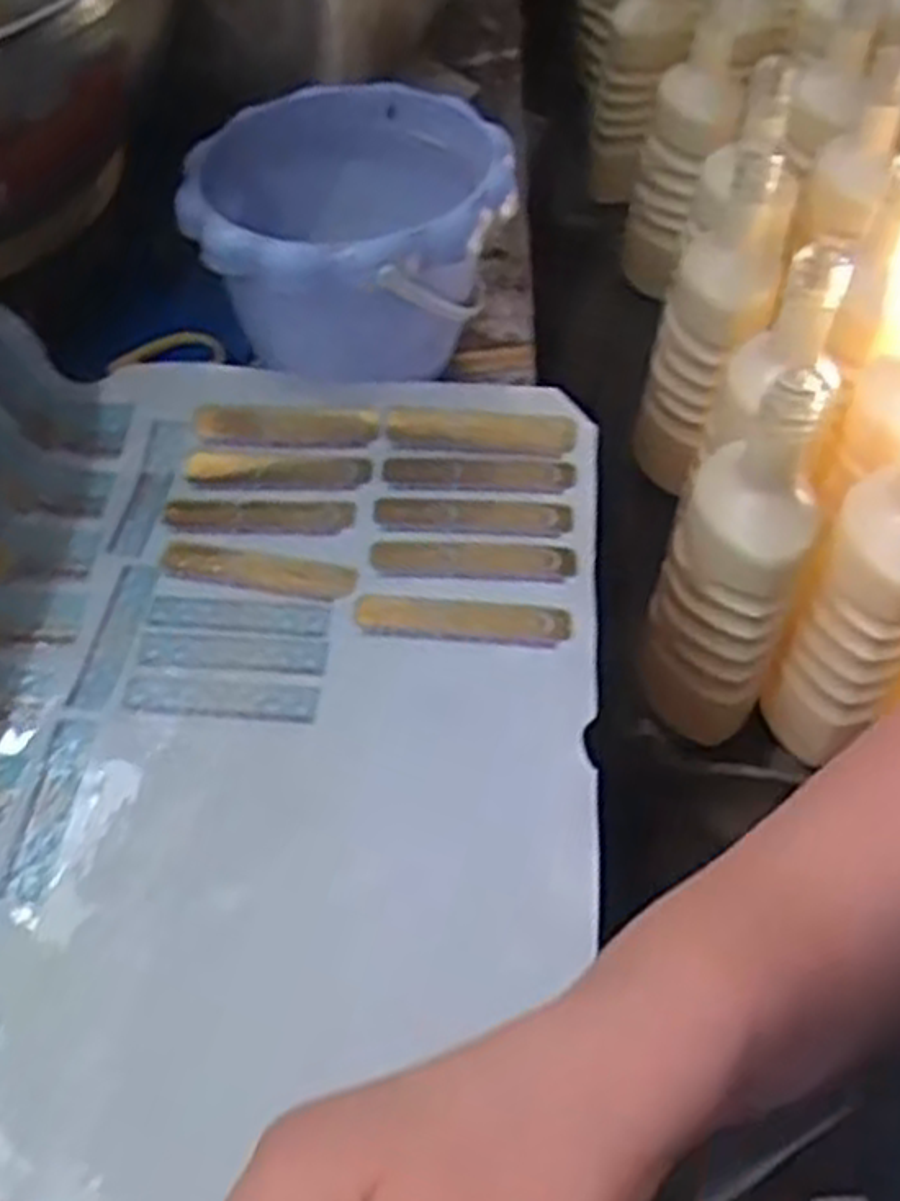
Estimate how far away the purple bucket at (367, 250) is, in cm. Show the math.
Opposite edges: (174, 209), (517, 209)
Real size ≈ 17.5 cm
Size in the image = 517 - 174 = 343 px
Focal length ≈ 1180 px
Distance from the camera = focal length * real size / size in the image = 1180 * 17.5 / 343 = 60.2 cm
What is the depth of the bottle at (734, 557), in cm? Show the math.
Opposite edges: (808, 367), (675, 734)
Real size ≈ 23.0 cm
Size in the image = sqrt((808 - 675)^2 + (734 - 367)^2) = 390 px
Distance from the camera = focal length * real size / size in the image = 1180 * 23.0 / 390 = 69.6 cm
